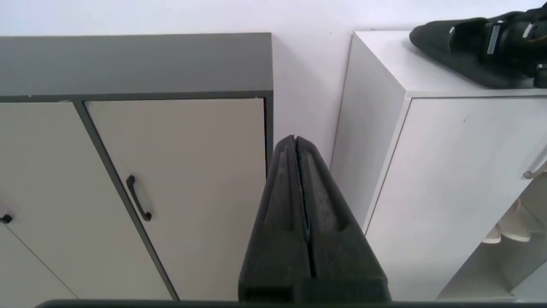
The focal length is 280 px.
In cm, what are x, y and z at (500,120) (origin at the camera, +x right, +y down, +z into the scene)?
(30.7, -5.2, 37.3)

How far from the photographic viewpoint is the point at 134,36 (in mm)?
520

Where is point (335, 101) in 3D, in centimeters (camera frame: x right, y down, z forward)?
(13.8, -12.7, 62.1)

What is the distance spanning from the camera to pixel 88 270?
595 millimetres

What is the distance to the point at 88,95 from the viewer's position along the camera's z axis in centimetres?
35.2

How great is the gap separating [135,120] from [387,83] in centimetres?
34.8

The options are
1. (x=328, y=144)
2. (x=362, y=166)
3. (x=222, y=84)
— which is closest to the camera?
(x=222, y=84)

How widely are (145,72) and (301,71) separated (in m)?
0.305

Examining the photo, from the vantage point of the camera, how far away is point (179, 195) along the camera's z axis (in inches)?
17.28

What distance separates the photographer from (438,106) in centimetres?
35.8

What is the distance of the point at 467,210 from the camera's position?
1.606 ft

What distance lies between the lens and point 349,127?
0.571 meters

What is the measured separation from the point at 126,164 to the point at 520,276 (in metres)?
0.909

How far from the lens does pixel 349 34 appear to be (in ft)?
1.746

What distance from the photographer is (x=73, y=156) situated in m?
0.404

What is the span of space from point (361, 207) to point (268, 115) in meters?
0.279

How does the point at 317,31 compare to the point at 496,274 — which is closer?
the point at 317,31

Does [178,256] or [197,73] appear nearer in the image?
[197,73]

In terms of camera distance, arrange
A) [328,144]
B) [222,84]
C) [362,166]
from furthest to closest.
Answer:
[328,144] > [362,166] > [222,84]

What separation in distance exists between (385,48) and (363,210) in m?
0.284

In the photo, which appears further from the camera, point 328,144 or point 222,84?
point 328,144

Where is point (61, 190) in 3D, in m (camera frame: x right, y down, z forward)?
(-0.341, 0.051, 0.447)

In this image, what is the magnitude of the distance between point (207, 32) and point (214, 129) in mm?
258
